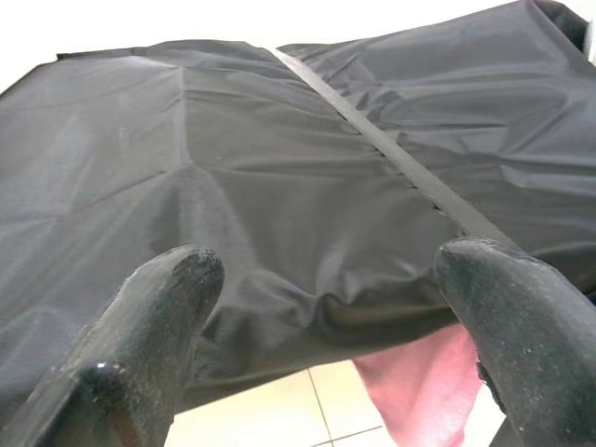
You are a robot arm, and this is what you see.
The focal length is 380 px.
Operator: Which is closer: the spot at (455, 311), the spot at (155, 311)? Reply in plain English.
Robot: Of the spot at (455, 311) and the spot at (155, 311), the shallower in depth is the spot at (155, 311).
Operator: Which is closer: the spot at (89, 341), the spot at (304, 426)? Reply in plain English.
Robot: Of the spot at (89, 341) and the spot at (304, 426), the shallower in depth is the spot at (89, 341).
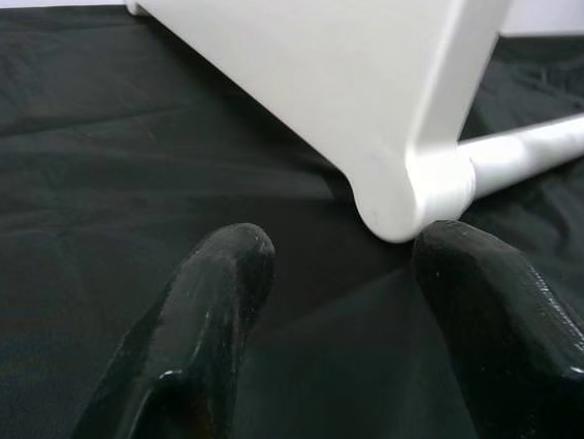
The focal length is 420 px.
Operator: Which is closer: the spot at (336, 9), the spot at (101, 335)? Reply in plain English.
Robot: Of the spot at (336, 9) and the spot at (101, 335), the shallower in depth is the spot at (101, 335).
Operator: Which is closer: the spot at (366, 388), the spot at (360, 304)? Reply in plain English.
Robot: Of the spot at (366, 388) and the spot at (360, 304), the shallower in depth is the spot at (366, 388).
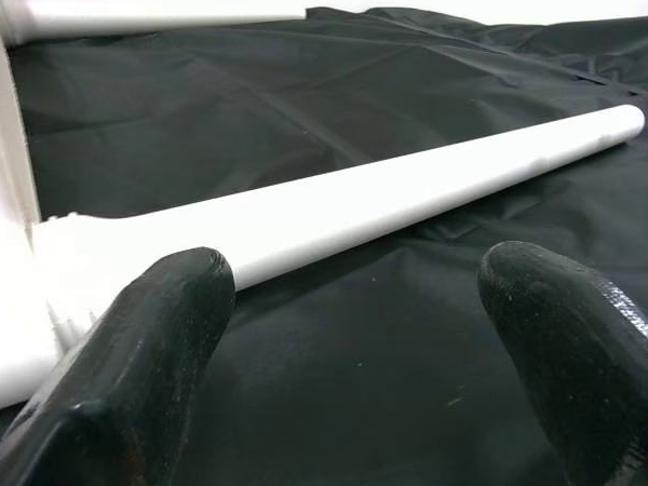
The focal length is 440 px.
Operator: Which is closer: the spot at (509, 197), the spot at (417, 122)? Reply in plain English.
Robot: Of the spot at (509, 197) and the spot at (417, 122), the shallower in depth is the spot at (509, 197).
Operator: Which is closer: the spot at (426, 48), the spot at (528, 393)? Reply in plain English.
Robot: Of the spot at (426, 48) and the spot at (528, 393), the shallower in depth is the spot at (528, 393).
